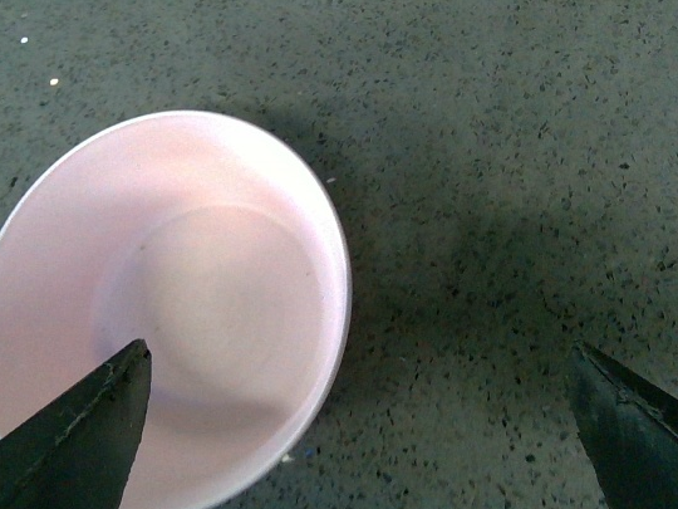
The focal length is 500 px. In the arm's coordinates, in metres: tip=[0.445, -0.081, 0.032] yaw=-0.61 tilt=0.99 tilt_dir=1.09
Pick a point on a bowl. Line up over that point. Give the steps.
Bowl: pixel (183, 233)
Going straight down, the gripper lands at: (380, 405)
Gap right in the picture ≈ -0.075 m
Gap up in the picture ≈ 0.066 m
Picture right, in the arm's axes = (cos(yaw), sin(yaw)) = (cos(-0.61), sin(-0.61)) = (0.820, -0.573)
Picture up, in the arm's axes = (-sin(yaw), cos(yaw)) = (0.573, 0.820)
Move = gap right · picture right + gap up · picture up = -0.075 · (0.820, -0.573) + 0.066 · (0.573, 0.820) = (-0.024, 0.097) m
Target = tip + move = (0.445, -0.081) + (-0.024, 0.097) = (0.421, 0.016) m
Distance to move = √((-0.024)² + 0.097²) = 0.100 m
Lined up already (within 0.02 m)? 0.100 ≥ 0.02, so no
